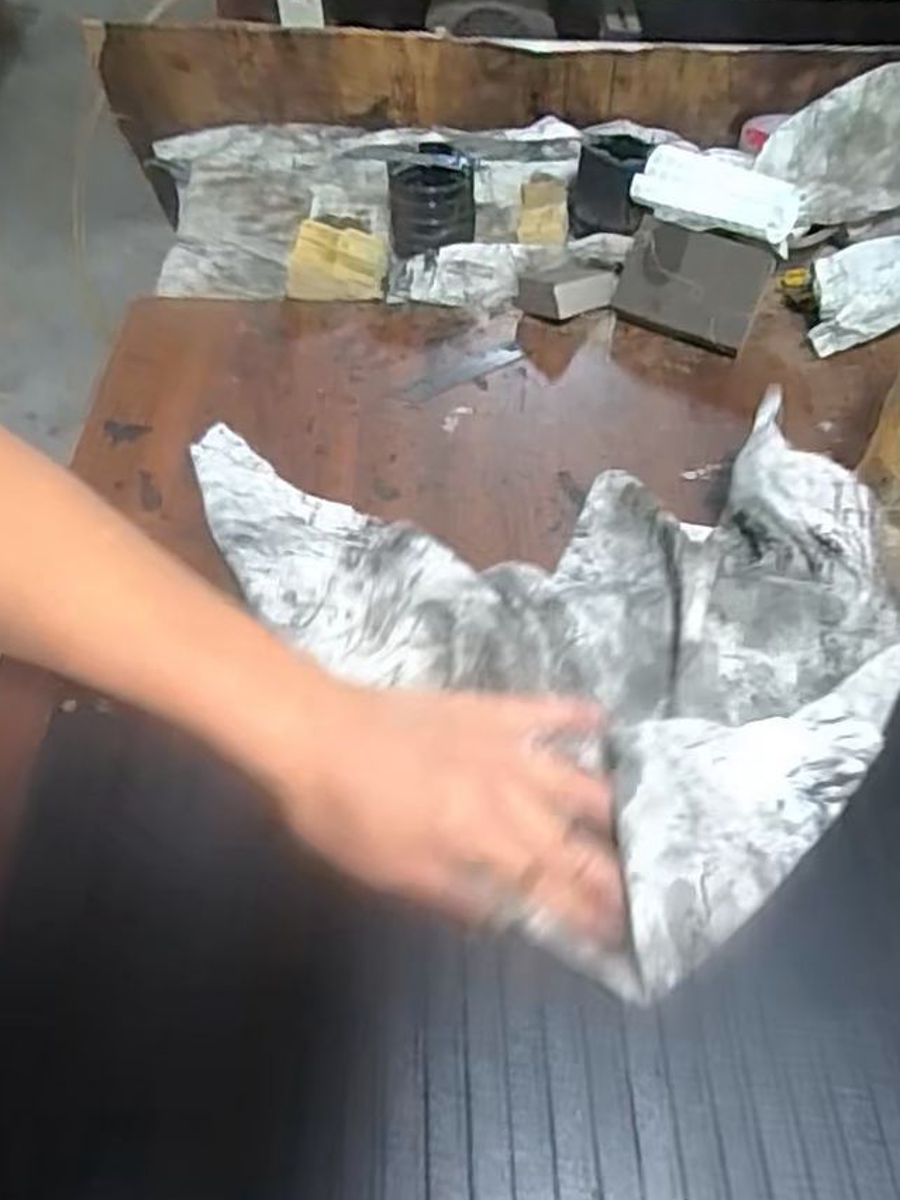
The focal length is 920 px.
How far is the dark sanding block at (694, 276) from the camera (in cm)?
64.5
